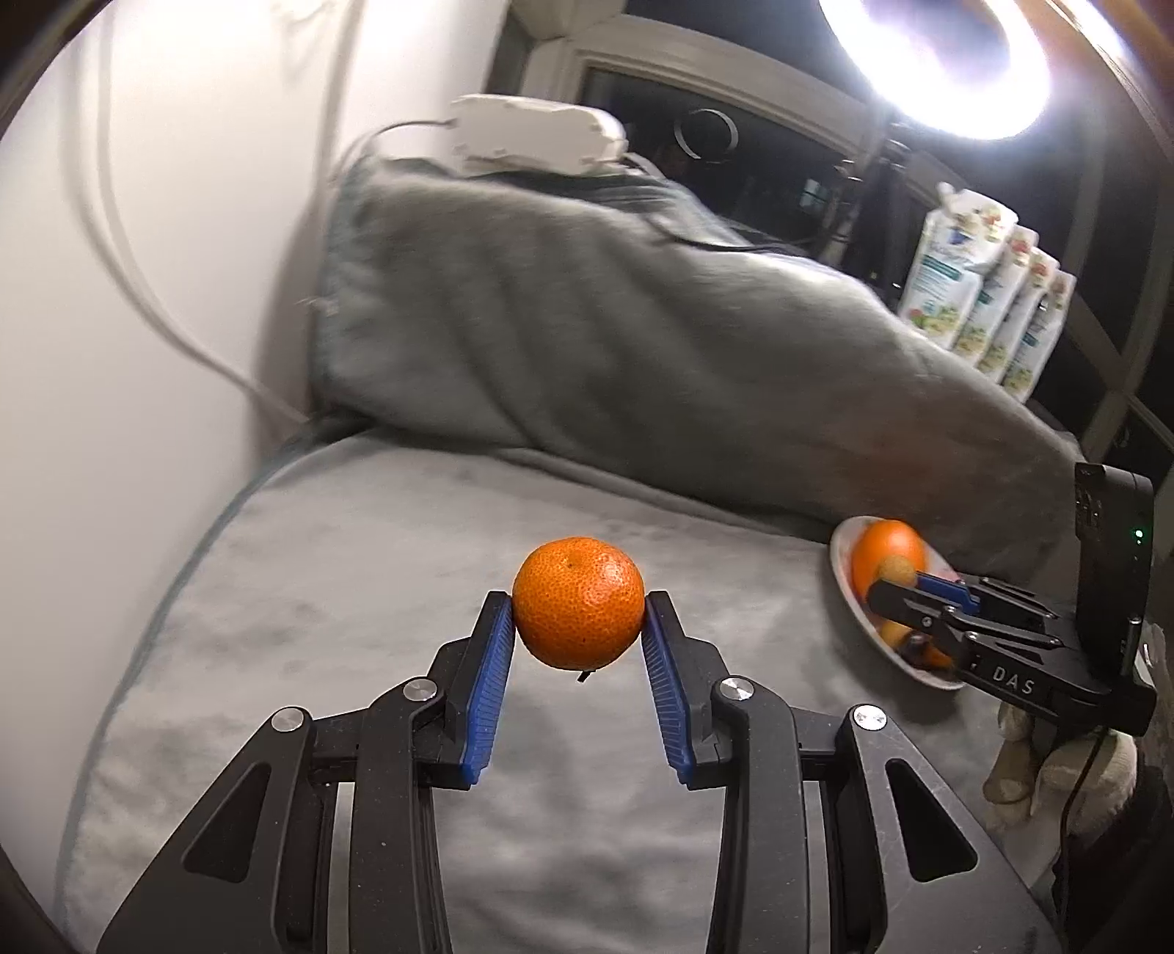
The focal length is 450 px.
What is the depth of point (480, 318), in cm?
28.5
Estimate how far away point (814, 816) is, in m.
0.162
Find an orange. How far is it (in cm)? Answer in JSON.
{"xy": [577, 591], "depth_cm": 10.6}
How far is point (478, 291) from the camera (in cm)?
27.4
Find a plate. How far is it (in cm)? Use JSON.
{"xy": [850, 531], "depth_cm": 32.8}
